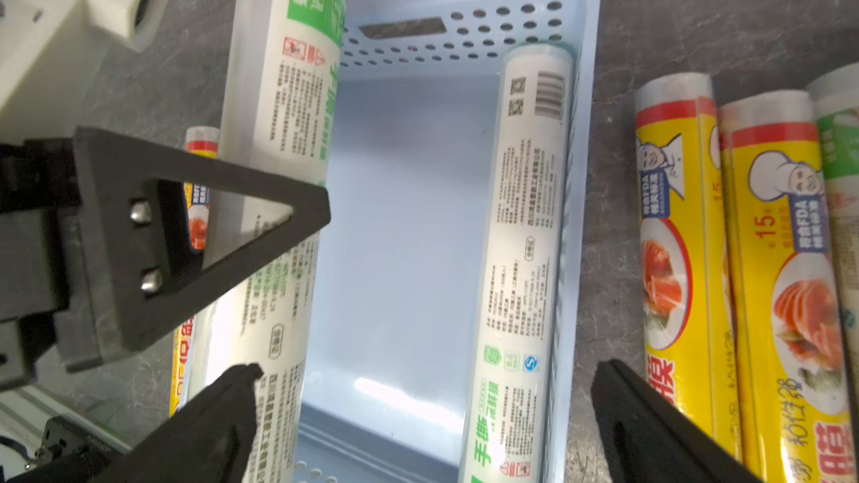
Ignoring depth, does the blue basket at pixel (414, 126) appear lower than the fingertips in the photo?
no
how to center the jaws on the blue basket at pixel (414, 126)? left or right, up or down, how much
left: 0.9 cm, up: 0.1 cm
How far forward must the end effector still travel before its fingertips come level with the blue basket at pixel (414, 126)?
23.6 cm
